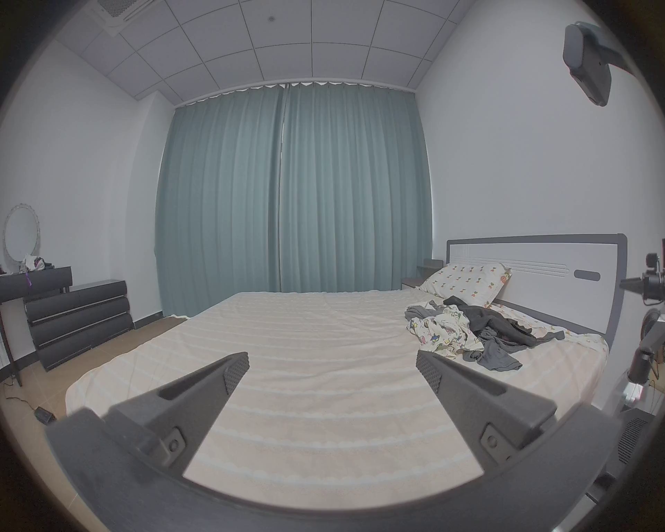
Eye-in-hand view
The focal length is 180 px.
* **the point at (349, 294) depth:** 4.8 ft
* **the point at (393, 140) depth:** 5.7 ft
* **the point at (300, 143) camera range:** 5.5 ft
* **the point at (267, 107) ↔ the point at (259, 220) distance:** 4.6 ft
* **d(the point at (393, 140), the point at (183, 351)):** 8.2 ft
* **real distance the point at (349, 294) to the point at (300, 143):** 5.4 ft
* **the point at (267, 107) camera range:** 5.3 ft
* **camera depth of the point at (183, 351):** 1.7 ft
